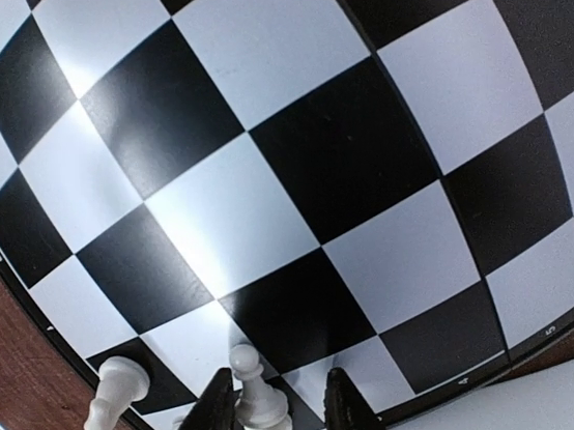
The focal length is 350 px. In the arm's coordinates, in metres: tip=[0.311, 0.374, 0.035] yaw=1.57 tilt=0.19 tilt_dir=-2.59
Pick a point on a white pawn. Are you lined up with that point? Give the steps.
White pawn: at (261, 407)
Where the gripper would land: (280, 384)
Gap right in the picture ≈ -0.005 m
Gap up in the picture ≈ -0.005 m
Picture right, in the arm's axes = (cos(yaw), sin(yaw)) = (cos(1.57), sin(1.57)) = (0.001, 1.000)
Picture up, in the arm's axes = (-sin(yaw), cos(yaw)) = (-1.000, 0.001)
Move = gap right · picture right + gap up · picture up = -0.005 · (0.001, 1.000) + (-0.005) · (-1.000, 0.001) = (0.005, -0.005) m
Target = tip + move = (0.311, 0.374) + (0.005, -0.005) = (0.316, 0.369) m
Length of the move = √(0.005² + (-0.005)²) = 0.007 m
Lined up (within 0.02 m)? 0.007 < 0.02, so yes
